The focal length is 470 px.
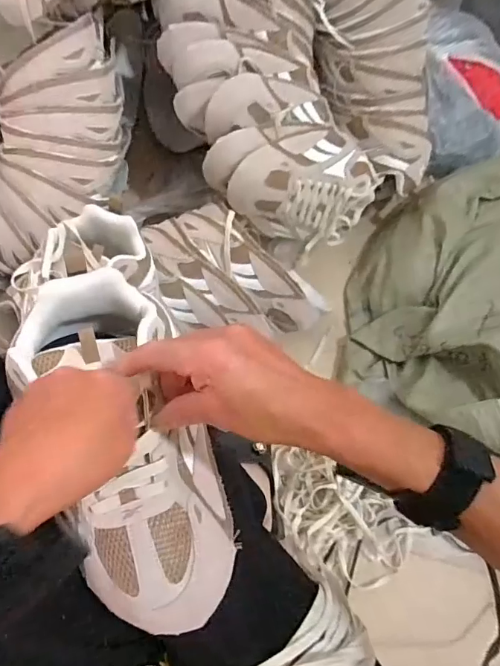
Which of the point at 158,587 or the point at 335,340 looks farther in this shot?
the point at 335,340

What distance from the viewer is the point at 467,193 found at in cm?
82.0

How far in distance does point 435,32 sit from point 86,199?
2.081 ft

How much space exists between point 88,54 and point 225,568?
637 millimetres

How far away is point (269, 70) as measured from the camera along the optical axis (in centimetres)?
69.5

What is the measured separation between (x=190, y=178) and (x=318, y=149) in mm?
224

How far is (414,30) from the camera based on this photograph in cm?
78.1

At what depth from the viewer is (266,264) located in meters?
0.67

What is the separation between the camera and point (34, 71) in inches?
23.77

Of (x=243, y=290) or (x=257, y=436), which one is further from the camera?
(x=243, y=290)

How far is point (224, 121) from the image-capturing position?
2.176 feet

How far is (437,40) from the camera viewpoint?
872 millimetres

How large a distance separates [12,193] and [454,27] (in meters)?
0.76

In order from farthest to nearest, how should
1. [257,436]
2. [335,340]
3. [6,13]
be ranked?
[335,340] > [6,13] > [257,436]

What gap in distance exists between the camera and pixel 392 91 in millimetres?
779

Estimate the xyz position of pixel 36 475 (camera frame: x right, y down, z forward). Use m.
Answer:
(-0.098, 0.065, 0.194)

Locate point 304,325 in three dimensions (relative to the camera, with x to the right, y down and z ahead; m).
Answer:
(0.071, -0.003, 0.709)

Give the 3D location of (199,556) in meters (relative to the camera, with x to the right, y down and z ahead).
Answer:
(-0.035, 0.150, 0.294)

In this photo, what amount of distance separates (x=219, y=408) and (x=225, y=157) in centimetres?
47.4

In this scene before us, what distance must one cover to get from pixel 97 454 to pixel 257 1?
2.227 feet

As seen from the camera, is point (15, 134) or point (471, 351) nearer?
point (15, 134)

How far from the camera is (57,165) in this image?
2.023 feet

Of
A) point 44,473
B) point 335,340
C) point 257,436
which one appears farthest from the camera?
point 335,340
